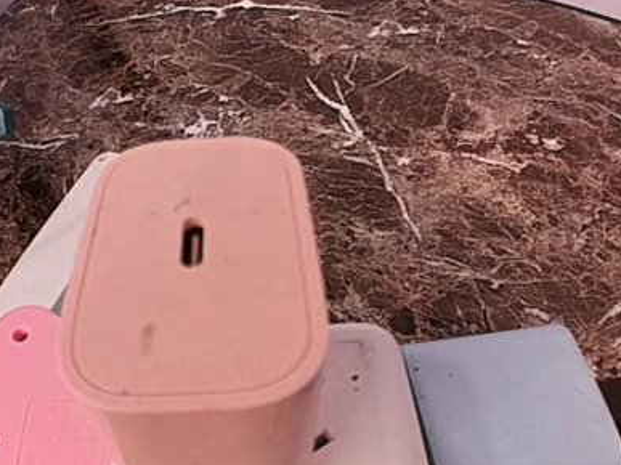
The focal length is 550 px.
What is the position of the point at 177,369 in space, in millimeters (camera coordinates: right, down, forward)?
(-13, 13, 52)

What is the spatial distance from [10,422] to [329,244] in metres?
0.236

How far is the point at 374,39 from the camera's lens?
442 mm

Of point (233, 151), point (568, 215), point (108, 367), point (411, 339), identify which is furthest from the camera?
point (568, 215)

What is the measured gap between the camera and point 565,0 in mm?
456

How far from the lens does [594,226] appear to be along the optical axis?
0.325 meters

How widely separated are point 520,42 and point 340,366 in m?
0.410

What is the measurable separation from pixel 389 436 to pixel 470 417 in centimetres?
2.1

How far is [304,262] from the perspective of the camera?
61mm

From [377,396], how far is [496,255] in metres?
0.257

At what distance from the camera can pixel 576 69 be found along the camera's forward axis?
1.304ft

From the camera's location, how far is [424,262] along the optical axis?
332 millimetres

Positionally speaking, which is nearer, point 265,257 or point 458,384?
point 265,257

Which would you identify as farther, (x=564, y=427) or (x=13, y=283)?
(x=13, y=283)

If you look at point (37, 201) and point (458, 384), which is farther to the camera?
point (37, 201)

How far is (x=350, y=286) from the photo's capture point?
33.0 cm

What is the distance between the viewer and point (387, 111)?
1.305 ft

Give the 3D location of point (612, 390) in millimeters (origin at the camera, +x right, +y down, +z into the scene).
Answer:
(73, 36, 115)

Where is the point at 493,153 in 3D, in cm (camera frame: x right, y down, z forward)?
(12.7, -5.6, 36.5)

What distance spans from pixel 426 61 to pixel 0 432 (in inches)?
15.35

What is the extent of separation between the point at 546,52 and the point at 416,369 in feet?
1.293

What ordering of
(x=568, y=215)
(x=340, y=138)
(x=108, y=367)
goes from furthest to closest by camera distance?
(x=340, y=138) → (x=568, y=215) → (x=108, y=367)

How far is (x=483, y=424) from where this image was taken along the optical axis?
9.7 centimetres
